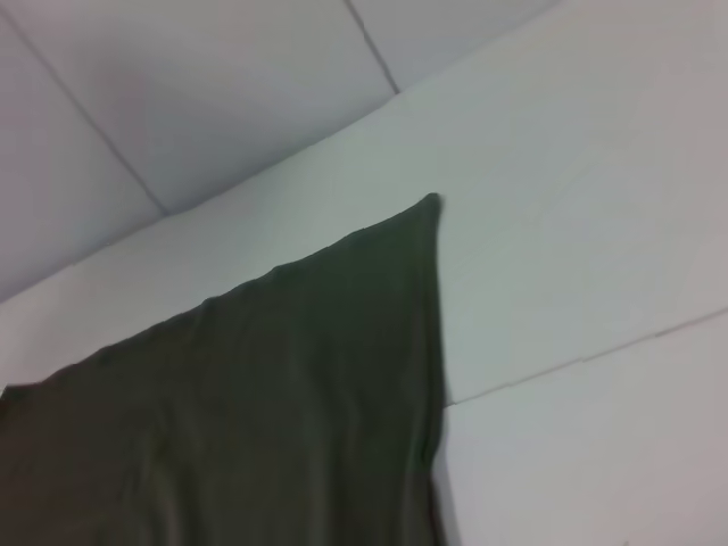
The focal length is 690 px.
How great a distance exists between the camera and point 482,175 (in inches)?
23.44

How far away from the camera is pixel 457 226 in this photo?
54.9 centimetres

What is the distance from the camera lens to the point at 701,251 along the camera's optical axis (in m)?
0.384

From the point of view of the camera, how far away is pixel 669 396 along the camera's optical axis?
0.321 meters

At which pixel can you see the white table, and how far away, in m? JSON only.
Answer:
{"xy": [592, 228], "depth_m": 0.454}

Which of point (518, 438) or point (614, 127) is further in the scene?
point (614, 127)

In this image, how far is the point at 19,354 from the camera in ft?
2.877

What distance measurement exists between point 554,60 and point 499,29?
0.150 metres

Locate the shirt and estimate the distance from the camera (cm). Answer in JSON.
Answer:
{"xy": [423, 217], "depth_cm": 58.4}

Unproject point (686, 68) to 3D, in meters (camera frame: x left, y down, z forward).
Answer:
(-0.251, -0.165, 0.554)

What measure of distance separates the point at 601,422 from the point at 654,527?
0.199 ft

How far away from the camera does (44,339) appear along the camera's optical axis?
0.869 m

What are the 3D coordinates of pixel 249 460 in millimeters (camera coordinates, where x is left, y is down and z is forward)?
(78, 119, 448)

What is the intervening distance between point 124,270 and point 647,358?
2.454 feet

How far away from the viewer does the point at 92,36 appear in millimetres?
882

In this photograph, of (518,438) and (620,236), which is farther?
(620,236)

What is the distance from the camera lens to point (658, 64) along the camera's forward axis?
0.585m

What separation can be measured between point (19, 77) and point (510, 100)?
0.655 m

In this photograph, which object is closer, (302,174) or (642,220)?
(642,220)
